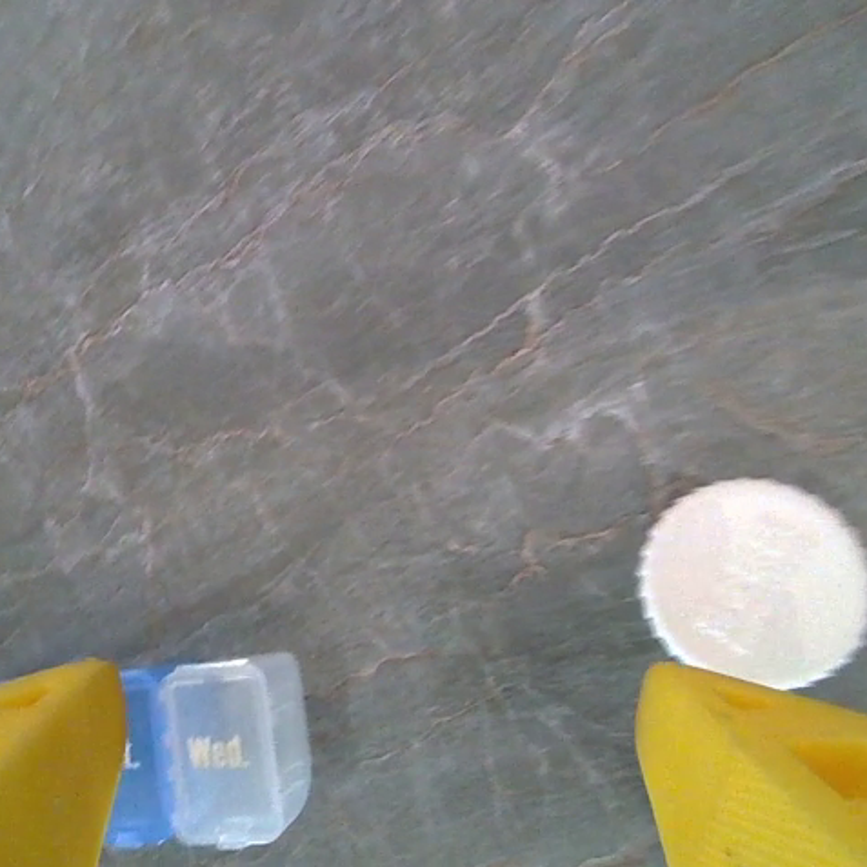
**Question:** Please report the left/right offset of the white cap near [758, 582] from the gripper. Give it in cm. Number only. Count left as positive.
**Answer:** -7

